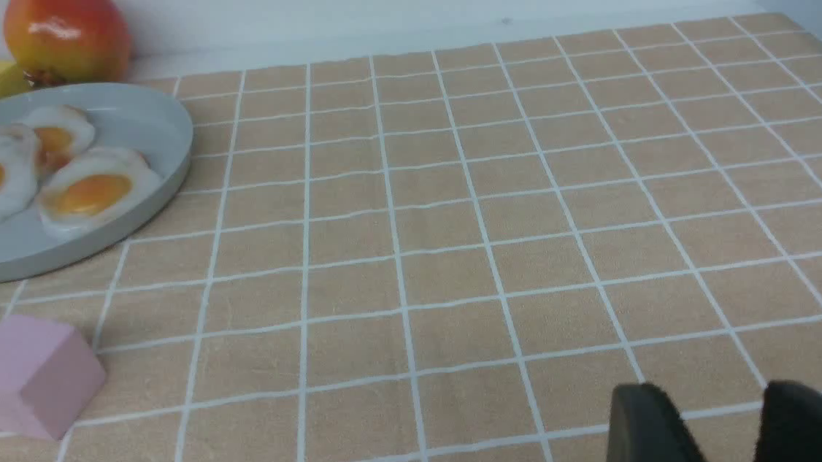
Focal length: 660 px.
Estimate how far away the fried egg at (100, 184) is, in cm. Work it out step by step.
True span: about 6.8 cm
Edge pixels: (42, 224), (142, 157)
Span in pixels = sqrt((142 - 42)^2 + (224 - 157)^2) = 120 px
Distance = focal length * true span / span in pixels = 660 * 6.8 / 120 = 37.4 cm
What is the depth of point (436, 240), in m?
0.35
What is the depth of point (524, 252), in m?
0.34
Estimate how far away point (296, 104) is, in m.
0.46
